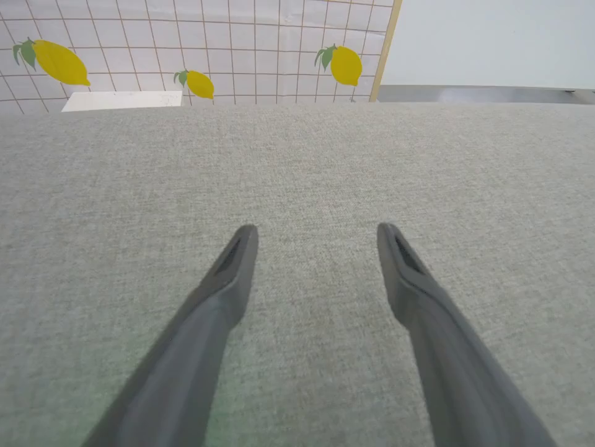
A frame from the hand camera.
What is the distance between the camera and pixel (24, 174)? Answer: around 0.146 metres
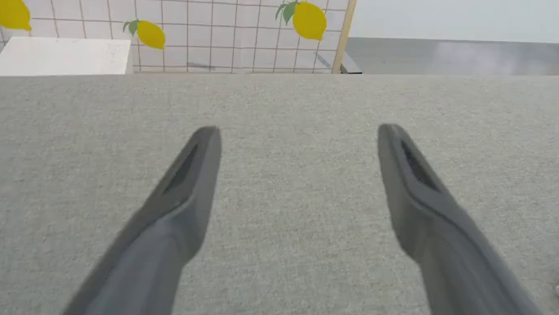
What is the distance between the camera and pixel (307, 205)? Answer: around 0.245 metres
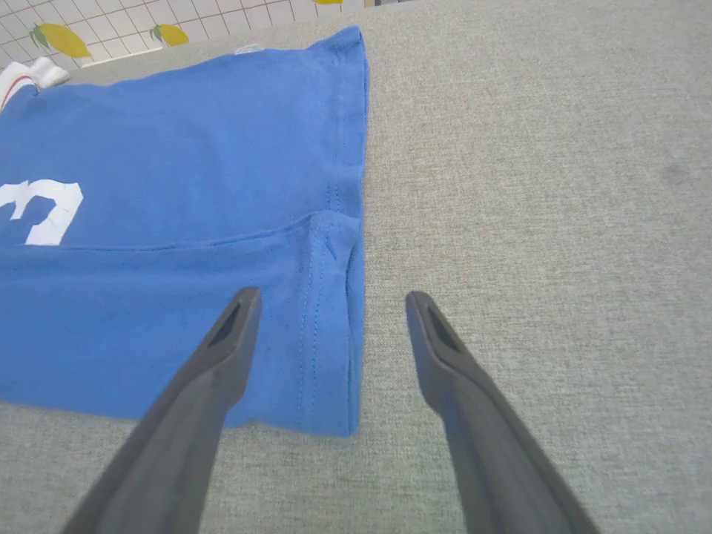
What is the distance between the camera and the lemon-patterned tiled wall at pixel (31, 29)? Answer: around 0.723 metres
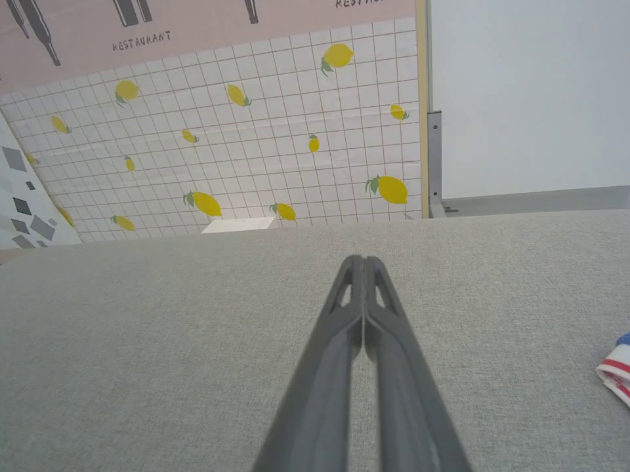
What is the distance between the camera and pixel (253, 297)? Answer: around 0.332 metres
